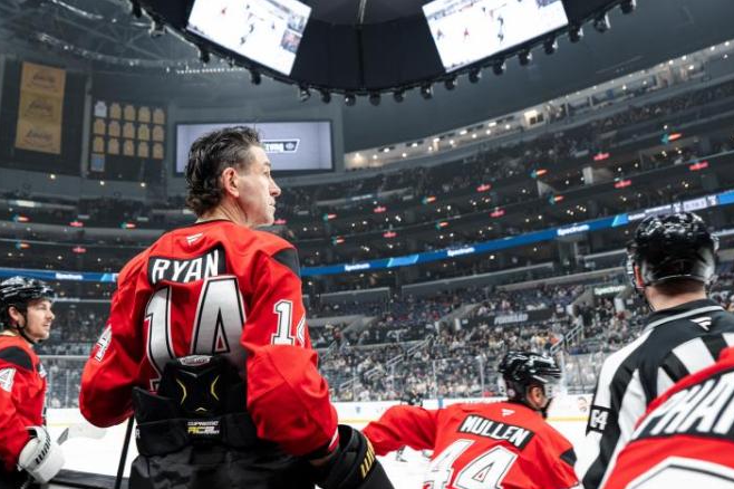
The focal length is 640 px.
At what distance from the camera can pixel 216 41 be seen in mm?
5425

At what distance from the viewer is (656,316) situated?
210 centimetres

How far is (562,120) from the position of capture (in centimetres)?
3311

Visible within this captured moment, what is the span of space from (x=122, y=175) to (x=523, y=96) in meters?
22.3

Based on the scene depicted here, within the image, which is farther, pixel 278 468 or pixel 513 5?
pixel 513 5

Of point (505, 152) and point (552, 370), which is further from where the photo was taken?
point (505, 152)

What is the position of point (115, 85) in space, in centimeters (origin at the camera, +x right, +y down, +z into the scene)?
(-1391, -878, 3382)

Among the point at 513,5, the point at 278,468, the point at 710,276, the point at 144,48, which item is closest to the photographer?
the point at 278,468

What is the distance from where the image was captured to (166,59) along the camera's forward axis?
2844cm

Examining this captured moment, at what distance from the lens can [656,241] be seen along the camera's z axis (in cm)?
219

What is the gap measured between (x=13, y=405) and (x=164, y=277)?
1419 mm

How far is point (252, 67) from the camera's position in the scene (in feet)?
19.0

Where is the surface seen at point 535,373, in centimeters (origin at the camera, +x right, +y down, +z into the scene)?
(82, 63, 326)

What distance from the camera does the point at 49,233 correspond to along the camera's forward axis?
1307 inches

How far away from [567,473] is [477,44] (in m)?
4.06

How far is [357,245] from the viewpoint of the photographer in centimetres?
3498

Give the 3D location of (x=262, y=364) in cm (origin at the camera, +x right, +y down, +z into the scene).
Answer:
(-22, 25, 131)

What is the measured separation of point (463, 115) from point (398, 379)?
23453 millimetres

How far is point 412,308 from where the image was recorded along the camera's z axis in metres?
30.9

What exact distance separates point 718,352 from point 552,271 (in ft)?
93.5

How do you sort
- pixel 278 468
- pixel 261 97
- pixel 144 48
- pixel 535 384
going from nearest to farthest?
1. pixel 278 468
2. pixel 535 384
3. pixel 144 48
4. pixel 261 97

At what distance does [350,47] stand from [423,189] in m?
28.8

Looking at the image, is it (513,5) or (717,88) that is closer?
(513,5)
